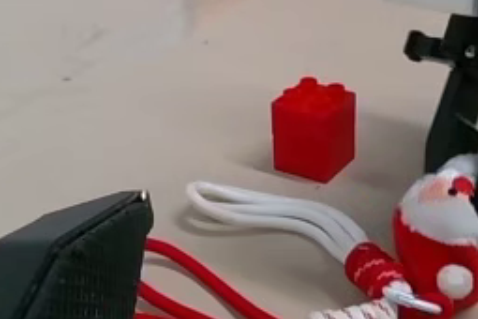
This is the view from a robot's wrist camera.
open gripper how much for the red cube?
Probably around 40 mm.
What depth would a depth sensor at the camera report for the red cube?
That's 336 mm.
